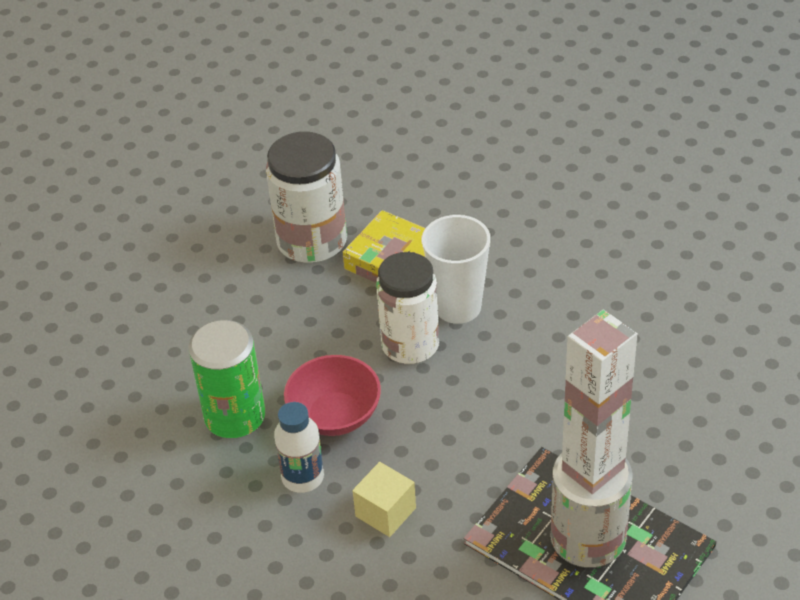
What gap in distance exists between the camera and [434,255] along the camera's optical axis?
5.565ft

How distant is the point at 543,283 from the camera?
1810 millimetres

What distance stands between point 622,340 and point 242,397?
0.464 meters

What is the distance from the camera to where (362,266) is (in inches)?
71.50

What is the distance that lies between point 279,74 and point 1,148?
37.3 centimetres

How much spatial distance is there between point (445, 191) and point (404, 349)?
0.285 m

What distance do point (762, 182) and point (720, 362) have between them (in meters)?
0.297

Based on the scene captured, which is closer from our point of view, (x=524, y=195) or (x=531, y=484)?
(x=531, y=484)

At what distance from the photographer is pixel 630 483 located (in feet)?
4.822

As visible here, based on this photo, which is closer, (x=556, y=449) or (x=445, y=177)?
(x=556, y=449)

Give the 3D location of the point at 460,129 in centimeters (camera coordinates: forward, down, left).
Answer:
(200.0, -21.6, -7.7)

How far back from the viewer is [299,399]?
5.543 ft

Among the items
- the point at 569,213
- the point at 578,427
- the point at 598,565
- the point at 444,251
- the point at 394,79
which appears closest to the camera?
the point at 578,427

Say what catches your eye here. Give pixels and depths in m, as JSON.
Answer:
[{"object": "can", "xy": [590, 518], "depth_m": 1.470}, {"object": "box", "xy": [597, 400], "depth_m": 1.360}]

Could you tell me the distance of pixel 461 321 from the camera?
1771 mm

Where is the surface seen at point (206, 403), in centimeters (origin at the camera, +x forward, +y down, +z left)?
(164.1, 10.8, 20.1)

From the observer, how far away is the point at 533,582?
5.037 feet

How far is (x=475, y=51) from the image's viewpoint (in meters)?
2.107
